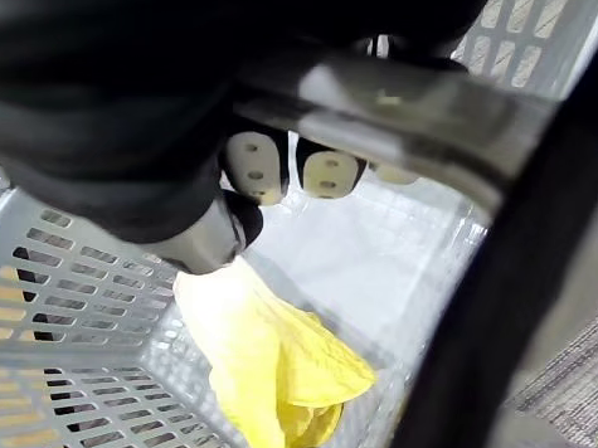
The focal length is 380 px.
### Distance of the point at x=32, y=159 from the lens? No need to be exact.
About 0.06 m from the camera.

### Guess how far the point at x=225, y=249 is from the lens. No need to be exact.
About 0.11 m from the camera.

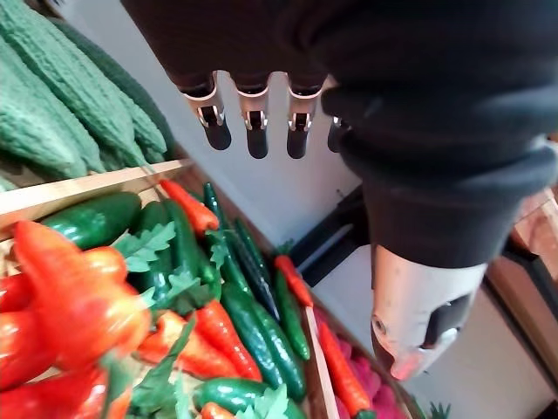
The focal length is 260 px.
### Distance of the point at x=431, y=215 from the lens? No need to be exact.
About 0.07 m from the camera.

### Guess how far the point at x=384, y=158 is from the lens. No need to be exact.
About 0.07 m from the camera.

